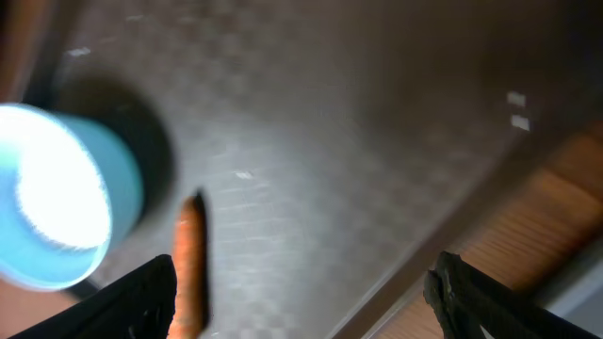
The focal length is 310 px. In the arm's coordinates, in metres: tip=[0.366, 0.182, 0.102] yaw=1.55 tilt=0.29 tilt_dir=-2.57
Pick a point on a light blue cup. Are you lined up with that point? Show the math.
Light blue cup: at (44, 266)
Going straight down, the gripper lands at: (327, 191)
Gap right in the image ≈ -0.199 m
Gap up in the image ≈ -0.058 m
Image right, in the arm's axes = (cos(yaw), sin(yaw)) = (cos(1.55), sin(1.55)) = (0.021, 1.000)
Image up, in the arm's axes = (-sin(yaw), cos(yaw)) = (-1.000, 0.021)
Move = gap right · image right + gap up · image up = -0.199 · (0.021, 1.000) + (-0.058) · (-1.000, 0.021) = (0.054, -0.200) m
New position = tip + move = (0.366, 0.182) + (0.054, -0.200) = (0.420, -0.018) m
Distance to move = √(0.054² + (-0.200)²) = 0.207 m
Lined up (within 0.02 m)? 0.207 ≥ 0.02, so no
